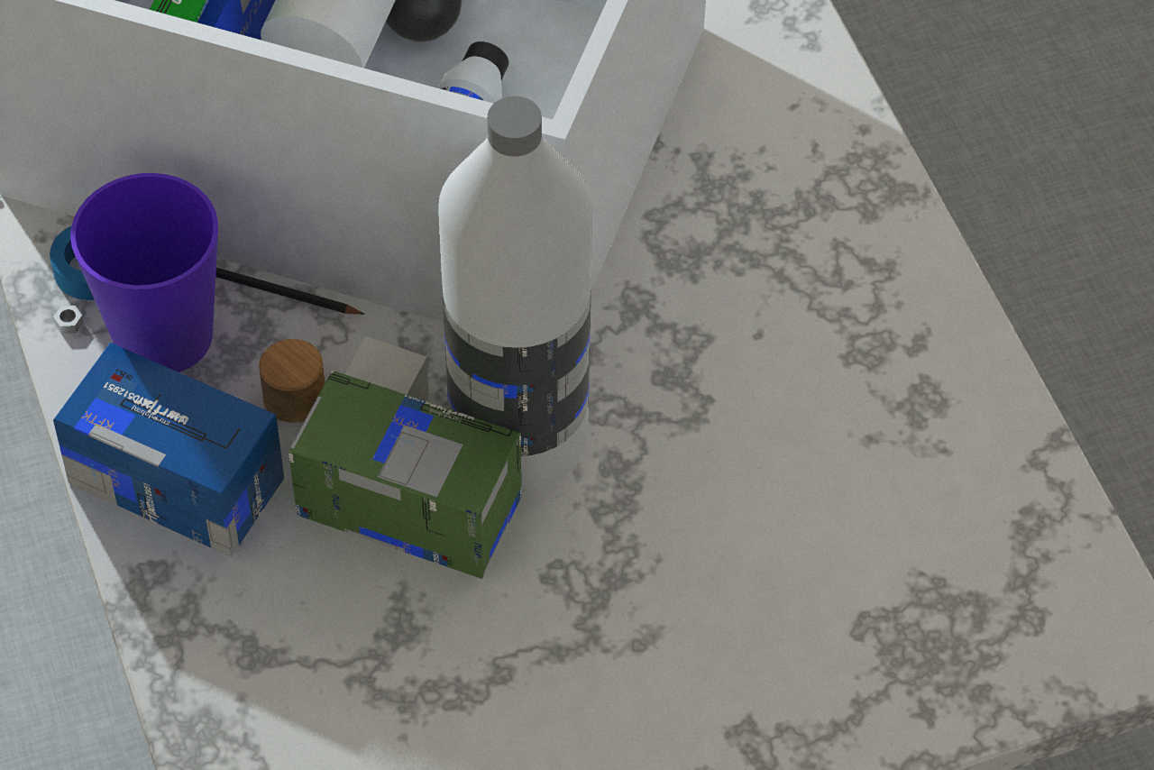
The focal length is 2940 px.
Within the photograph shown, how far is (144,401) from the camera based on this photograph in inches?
70.61

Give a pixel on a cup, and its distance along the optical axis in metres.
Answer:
(149, 250), 1.891 metres

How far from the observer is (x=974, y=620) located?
1794 mm

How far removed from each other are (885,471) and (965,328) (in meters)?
0.126

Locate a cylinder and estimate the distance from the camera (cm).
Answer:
[291, 379], 184.6 cm

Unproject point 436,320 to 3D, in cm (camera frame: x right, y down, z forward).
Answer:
(-9.1, -4.2, 192.0)

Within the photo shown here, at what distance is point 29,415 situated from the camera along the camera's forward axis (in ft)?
9.871

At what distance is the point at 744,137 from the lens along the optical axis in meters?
2.010

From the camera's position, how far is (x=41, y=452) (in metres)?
2.983

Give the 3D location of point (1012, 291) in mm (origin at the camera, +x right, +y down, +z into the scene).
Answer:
(459, -99, 3109)

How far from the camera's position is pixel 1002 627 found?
5.877 ft

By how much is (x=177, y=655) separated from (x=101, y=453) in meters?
0.131

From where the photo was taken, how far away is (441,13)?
201.6 cm

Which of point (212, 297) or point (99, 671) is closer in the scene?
point (212, 297)

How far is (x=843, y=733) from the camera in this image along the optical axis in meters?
1.749

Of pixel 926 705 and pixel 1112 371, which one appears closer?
pixel 926 705

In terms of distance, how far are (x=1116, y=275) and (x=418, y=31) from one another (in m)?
1.301

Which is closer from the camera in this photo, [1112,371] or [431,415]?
[431,415]

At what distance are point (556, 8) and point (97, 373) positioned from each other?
465mm
